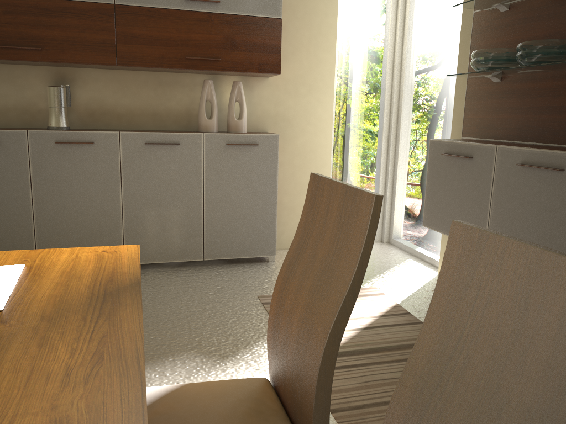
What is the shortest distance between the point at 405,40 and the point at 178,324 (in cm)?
309

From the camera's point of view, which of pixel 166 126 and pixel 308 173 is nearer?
pixel 166 126

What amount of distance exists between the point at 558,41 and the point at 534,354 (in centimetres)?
224

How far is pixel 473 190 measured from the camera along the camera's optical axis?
2.72m

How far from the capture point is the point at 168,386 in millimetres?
1246

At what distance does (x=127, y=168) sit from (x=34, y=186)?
2.03ft

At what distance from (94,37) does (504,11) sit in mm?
2595

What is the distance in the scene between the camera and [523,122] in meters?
2.81

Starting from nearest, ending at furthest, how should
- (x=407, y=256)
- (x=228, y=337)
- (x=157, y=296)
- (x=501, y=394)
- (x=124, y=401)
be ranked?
(x=501, y=394) < (x=124, y=401) < (x=228, y=337) < (x=157, y=296) < (x=407, y=256)

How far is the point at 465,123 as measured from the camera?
3.31 meters

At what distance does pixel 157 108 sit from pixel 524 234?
8.88ft

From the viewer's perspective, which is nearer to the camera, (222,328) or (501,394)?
(501,394)

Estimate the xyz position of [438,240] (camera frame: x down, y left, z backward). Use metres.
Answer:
(0.23, -1.24, -3.92)

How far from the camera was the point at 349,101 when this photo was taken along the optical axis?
4.33 m

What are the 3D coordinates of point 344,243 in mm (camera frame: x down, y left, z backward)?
(64, -124, -998)

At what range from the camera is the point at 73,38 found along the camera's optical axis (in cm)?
321

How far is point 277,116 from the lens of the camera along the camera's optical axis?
160 inches

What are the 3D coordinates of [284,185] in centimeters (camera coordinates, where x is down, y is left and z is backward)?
(-23, -2, -419)

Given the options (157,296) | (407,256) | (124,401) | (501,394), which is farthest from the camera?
(407,256)

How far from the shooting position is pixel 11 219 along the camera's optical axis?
3.32 meters

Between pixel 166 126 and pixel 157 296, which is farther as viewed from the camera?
pixel 166 126

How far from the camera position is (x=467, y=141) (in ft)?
9.36

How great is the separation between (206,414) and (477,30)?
9.78 ft
